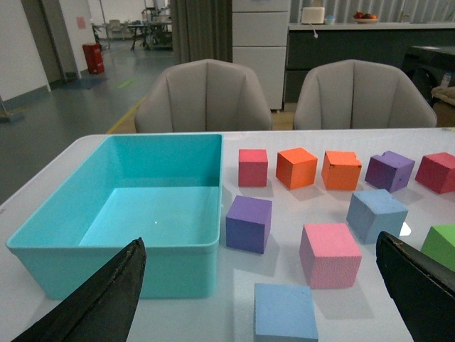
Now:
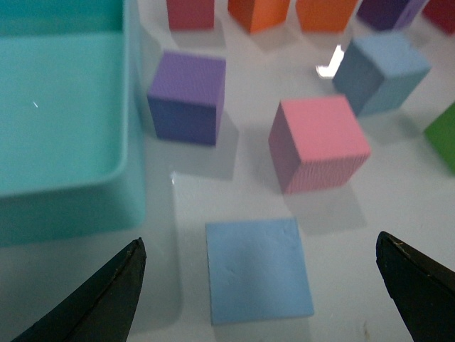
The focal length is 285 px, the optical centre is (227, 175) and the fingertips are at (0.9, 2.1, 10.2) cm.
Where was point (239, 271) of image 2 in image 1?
[273, 310]
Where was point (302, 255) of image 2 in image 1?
[312, 307]
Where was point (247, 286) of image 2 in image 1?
[277, 318]
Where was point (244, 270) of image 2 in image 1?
[276, 309]
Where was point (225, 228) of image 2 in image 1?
[266, 286]
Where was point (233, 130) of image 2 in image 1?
[276, 245]
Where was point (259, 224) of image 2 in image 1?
[287, 286]
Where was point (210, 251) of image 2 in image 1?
[256, 298]
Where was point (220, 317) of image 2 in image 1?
[260, 331]
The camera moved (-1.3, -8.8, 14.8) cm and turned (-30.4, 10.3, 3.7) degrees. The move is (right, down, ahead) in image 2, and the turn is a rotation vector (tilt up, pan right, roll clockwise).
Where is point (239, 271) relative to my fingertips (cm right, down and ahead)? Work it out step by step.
In image 1: (273, 310)
Lens distortion: small
Corrected for the turn = (273, 310) rotated by (30.4, -10.3, -3.7) degrees = (221, 148)
Shift in y = 148 - 271 = -123 px
Pixels from centre = 148 - 175 = -27 px
Depth = (focal length × move down - pixels from centre × move ahead) / shift = (285 × (-8.8) - (-27) × 14.8) / (-123) = (-2508 - (-399.6)) / (-123) = -2108.4 / (-123) = 17.1 cm
Right of the camera = (x - centre x) × depth / focal length = (239 - 227) × 17.1 / 285 = 0.7 cm
Down from the camera = (y - centre y) × depth / focal length = (271 - 175) × 17.1 / 285 = 5.8 cm
From the fingertips = (right, down, depth) - fingertips = (0.7, 5.8, 17.1) - (0.9, 2.1, 10.2) = (-0.2, 3.7, 6.9) cm
Would closing now pinch that exact spot? no
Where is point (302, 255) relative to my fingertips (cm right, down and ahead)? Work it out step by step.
In image 1: (312, 307)
Lens distortion: small
Corrected for the turn = (312, 307) rotated by (30.4, -10.3, -3.7) degrees = (255, 142)
Shift in y = 142 - 255 = -113 px
Pixels from centre = 142 - 175 = -33 px
Depth = (focal length × move down - pixels from centre × move ahead) / shift = (285 × (-8.8) - (-33) × 14.8) / (-113) = (-2508 - (-488.4)) / (-113) = -2019.6 / (-113) = 17.9 cm
Right of the camera = (x - centre x) × depth / focal length = (302 - 227) × 17.9 / 285 = 4.7 cm
Down from the camera = (y - centre y) × depth / focal length = (255 - 175) × 17.9 / 285 = 5.0 cm
From the fingertips = (right, down, depth) - fingertips = (4.7, 5.0, 17.9) - (0.9, 2.1, 10.2) = (3.8, 2.9, 7.7) cm
Would closing now pinch that exact spot? no
